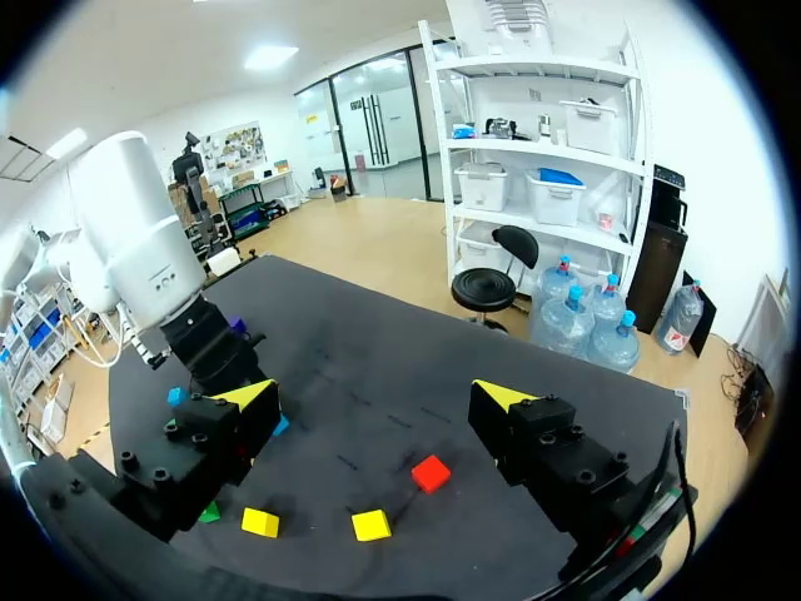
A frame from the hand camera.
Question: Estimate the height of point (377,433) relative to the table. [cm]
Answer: roughly 0.0 centimeters

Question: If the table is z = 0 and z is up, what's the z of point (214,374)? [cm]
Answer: roughly 16.2 centimeters

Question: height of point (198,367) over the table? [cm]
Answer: roughly 16.5 centimeters

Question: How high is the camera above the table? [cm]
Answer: roughly 31.4 centimeters

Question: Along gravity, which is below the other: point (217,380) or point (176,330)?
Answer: point (217,380)

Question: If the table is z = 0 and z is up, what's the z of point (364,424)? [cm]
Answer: roughly 0.0 centimeters

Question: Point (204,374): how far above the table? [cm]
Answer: roughly 16.2 centimeters

